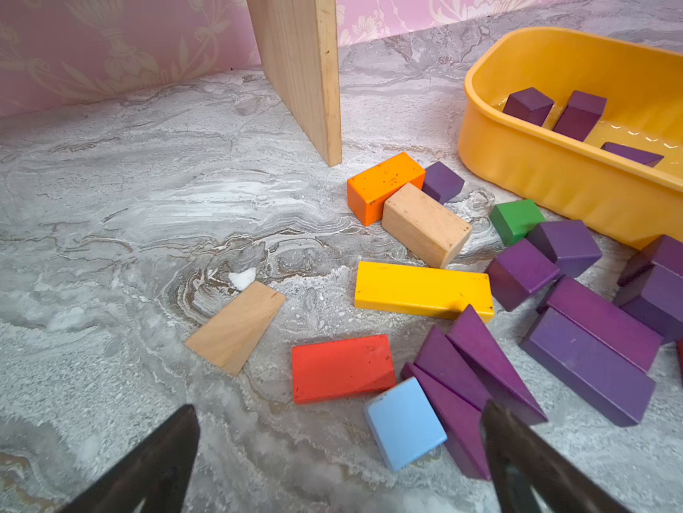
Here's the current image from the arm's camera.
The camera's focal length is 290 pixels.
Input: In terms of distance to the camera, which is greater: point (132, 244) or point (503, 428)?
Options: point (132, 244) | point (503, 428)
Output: point (132, 244)
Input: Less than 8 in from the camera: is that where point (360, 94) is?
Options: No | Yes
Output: No
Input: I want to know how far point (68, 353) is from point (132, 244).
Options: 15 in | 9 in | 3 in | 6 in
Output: 3 in
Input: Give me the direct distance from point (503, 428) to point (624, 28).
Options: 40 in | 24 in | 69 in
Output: 24 in
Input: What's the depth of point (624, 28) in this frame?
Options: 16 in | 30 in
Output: 16 in
